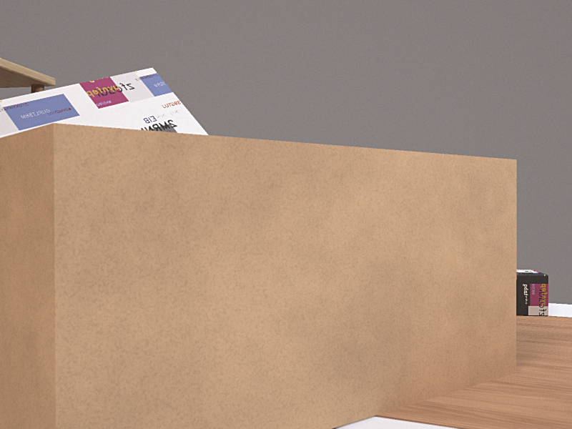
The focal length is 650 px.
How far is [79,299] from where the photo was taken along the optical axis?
0.673ft

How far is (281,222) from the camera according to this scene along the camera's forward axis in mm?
257

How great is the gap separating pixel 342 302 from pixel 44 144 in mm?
138

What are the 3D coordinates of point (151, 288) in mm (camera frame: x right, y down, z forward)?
(-46, 25, 221)

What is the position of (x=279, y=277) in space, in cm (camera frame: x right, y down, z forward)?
(-0.3, 2.5, 25.7)

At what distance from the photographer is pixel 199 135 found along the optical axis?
233mm

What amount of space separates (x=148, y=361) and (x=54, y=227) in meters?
0.056

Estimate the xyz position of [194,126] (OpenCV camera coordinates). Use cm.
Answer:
(-6.7, -6.4, 47.5)

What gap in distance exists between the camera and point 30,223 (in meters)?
0.217

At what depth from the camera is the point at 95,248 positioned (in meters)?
0.209

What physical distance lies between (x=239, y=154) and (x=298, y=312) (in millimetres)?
69

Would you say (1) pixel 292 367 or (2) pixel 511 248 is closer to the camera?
(1) pixel 292 367

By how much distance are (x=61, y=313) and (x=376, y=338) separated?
0.476 feet

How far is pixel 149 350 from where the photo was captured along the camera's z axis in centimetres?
22.1

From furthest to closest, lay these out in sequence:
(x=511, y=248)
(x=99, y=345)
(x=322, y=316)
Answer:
(x=511, y=248) → (x=322, y=316) → (x=99, y=345)

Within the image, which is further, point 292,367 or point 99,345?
point 292,367

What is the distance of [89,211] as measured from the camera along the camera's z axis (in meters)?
0.207

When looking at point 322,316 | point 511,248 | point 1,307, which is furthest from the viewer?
point 511,248

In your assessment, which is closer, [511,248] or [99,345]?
[99,345]

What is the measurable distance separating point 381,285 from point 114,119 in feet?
0.794

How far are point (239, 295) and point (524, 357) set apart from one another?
0.236 metres

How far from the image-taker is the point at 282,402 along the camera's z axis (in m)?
0.258

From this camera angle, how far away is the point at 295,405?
0.862ft
